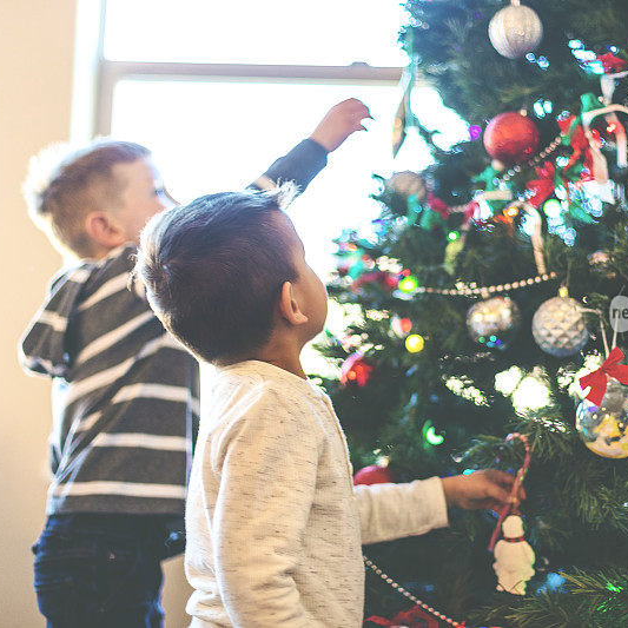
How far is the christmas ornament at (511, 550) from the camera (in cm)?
106.1
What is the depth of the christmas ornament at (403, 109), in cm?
132.0
